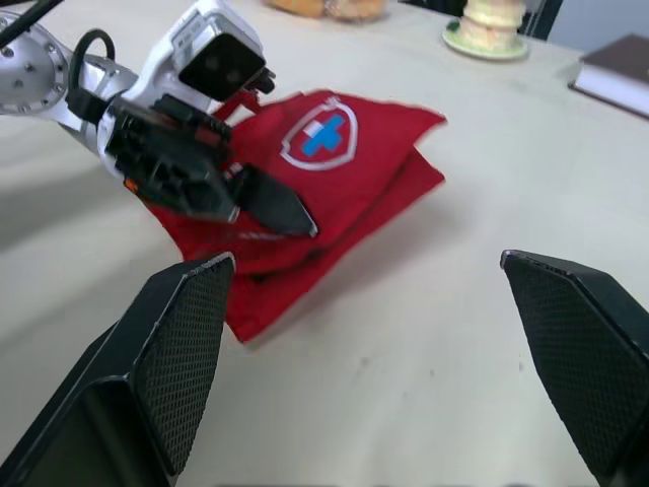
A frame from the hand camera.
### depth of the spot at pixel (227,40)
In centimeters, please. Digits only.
20.7

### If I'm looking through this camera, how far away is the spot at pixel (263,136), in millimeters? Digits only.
279

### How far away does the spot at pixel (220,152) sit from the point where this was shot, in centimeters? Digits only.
23.8

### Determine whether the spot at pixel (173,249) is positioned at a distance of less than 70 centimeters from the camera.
Yes

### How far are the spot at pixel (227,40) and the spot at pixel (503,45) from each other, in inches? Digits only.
18.8

